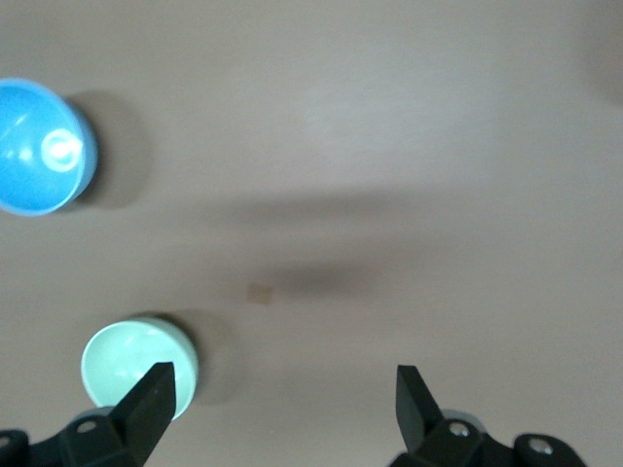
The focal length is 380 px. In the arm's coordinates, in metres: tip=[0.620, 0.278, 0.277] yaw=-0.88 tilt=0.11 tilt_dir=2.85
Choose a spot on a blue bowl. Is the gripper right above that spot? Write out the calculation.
Blue bowl: pixel (49, 148)
Where the gripper would land: (324, 244)
Gap right in the picture ~ -0.311 m
Gap up in the picture ~ 0.113 m
Picture right, in the arm's axes = (cos(yaw), sin(yaw)) = (cos(-0.88), sin(-0.88)) = (0.637, -0.771)
Picture up, in the arm's axes = (-sin(yaw), cos(yaw)) = (0.771, 0.637)
Move = gap right * picture right + gap up * picture up = -0.311 * (0.637, -0.771) + 0.113 * (0.771, 0.637) = (-0.111, 0.312) m
Goal = tip + move = (0.620, 0.278) + (-0.111, 0.312) = (0.509, 0.590) m
Distance to move = sqrt((-0.111)**2 + 0.312**2) = 0.331 m
Lined up (within 0.02 m)? 0.331 >= 0.02, so no
